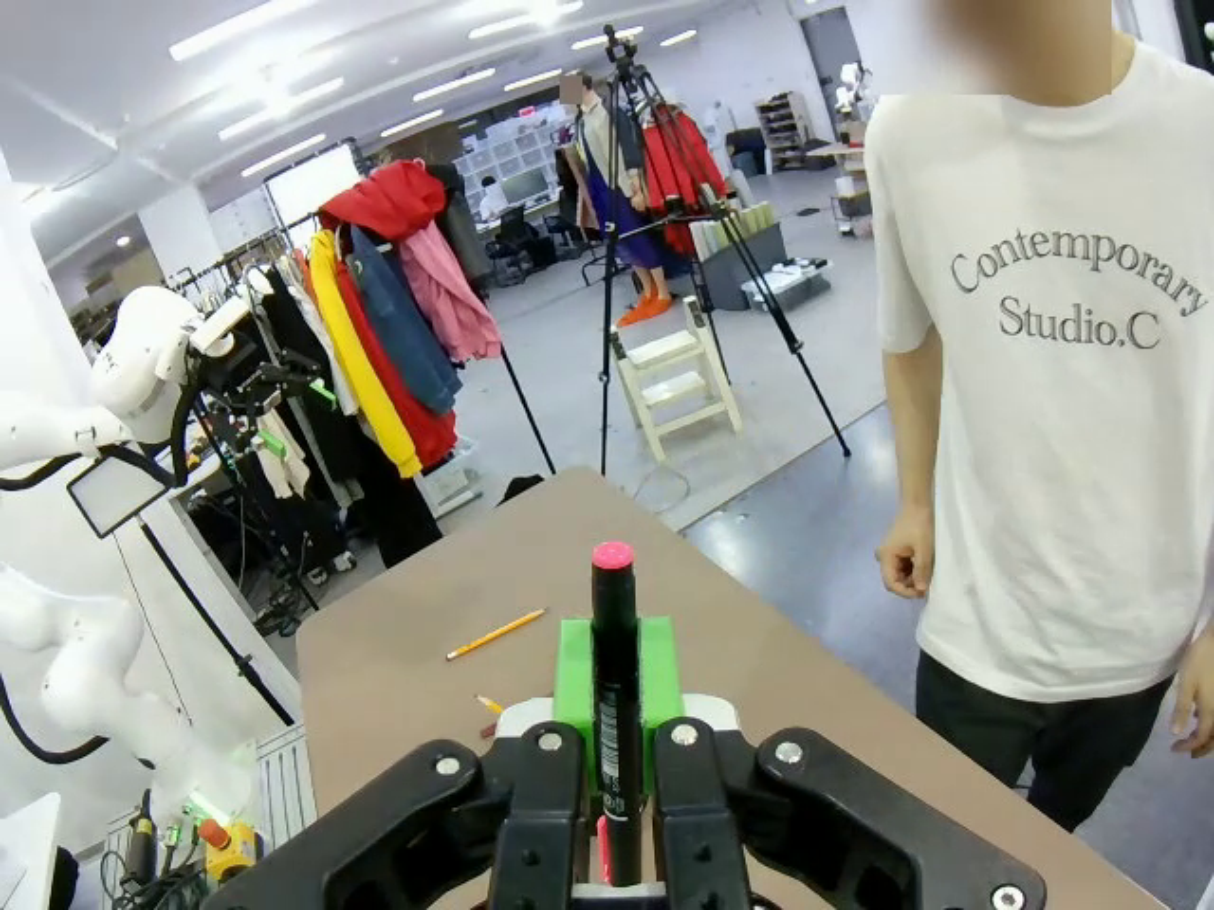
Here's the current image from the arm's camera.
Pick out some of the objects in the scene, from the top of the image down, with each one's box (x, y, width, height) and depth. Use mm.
white t-shirt: [867, 46, 347, 655], 410 mm
red jacket: [645, 108, 82, 104], 4359 mm
red jacket: [321, 161, 125, 82], 1938 mm
white t-shirt: [478, 184, 32, 38], 6276 mm
pink shirt: [398, 222, 103, 140], 2139 mm
blue denim shirt: [351, 228, 110, 187], 1943 mm
yellow shirt: [311, 231, 112, 247], 1989 mm
red jacket: [336, 258, 121, 210], 2078 mm
white step stool: [611, 296, 131, 167], 2937 mm

